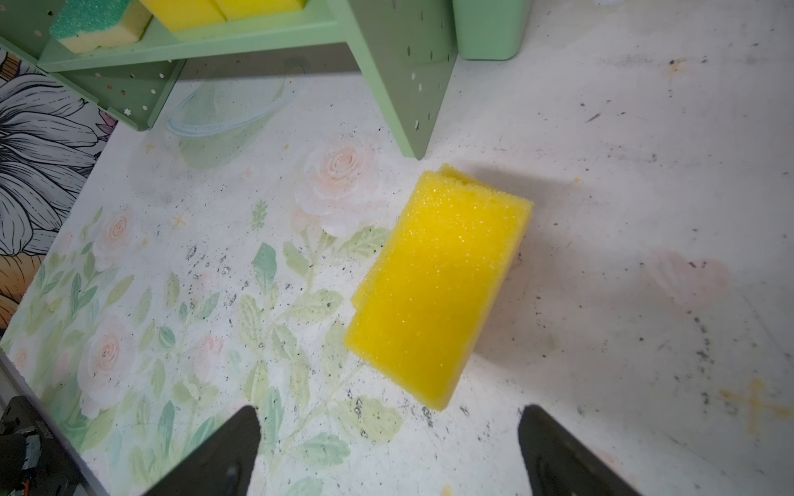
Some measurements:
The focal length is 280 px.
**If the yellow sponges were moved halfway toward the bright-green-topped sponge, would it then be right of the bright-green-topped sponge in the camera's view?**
yes

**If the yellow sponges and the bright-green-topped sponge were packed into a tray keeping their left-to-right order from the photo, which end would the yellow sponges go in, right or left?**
right

